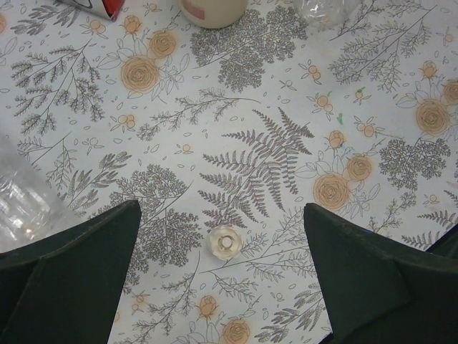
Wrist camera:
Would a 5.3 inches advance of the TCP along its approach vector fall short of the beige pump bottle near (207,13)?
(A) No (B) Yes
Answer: B
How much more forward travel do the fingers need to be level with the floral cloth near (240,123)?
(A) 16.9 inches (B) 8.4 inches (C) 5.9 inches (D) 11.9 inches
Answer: C
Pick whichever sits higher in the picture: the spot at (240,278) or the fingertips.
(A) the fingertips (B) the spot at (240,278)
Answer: A
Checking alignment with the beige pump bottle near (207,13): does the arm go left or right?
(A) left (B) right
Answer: A
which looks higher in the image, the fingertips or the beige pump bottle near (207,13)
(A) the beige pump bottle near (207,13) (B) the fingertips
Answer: A
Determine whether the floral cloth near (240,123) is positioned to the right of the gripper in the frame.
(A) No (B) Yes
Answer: B
